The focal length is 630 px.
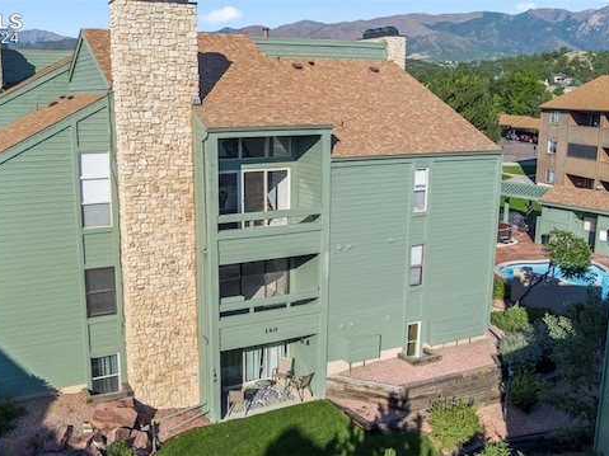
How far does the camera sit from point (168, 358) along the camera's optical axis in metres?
19.6

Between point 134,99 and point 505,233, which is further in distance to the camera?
point 505,233

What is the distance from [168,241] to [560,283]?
81.5 ft

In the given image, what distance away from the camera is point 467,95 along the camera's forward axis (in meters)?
66.5

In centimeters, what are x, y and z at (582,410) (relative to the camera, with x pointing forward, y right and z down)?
(1830, 791, 522)

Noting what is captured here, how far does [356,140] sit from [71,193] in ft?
31.4

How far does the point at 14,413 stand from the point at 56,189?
6.67 m

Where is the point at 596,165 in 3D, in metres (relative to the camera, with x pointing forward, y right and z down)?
(55.15, 25.01, -5.34)

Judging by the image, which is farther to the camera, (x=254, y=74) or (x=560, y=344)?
(x=254, y=74)

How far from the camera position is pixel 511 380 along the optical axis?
2232 centimetres

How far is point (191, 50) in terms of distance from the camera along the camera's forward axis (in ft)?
60.0

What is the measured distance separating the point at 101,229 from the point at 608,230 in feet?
113

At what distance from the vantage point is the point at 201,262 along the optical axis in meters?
19.0

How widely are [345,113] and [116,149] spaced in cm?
873

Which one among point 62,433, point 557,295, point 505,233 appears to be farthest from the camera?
point 505,233

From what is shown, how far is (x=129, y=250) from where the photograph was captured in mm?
18438

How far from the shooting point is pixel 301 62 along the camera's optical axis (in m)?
25.3

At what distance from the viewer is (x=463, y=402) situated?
2108 cm

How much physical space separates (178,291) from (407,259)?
27.6ft

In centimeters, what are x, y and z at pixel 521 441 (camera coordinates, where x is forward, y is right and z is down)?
(1988, 674, 664)

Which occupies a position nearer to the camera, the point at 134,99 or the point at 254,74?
the point at 134,99

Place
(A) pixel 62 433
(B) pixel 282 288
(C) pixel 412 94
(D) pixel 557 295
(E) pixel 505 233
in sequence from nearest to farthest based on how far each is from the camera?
(A) pixel 62 433 → (B) pixel 282 288 → (C) pixel 412 94 → (D) pixel 557 295 → (E) pixel 505 233

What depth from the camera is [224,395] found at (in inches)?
815
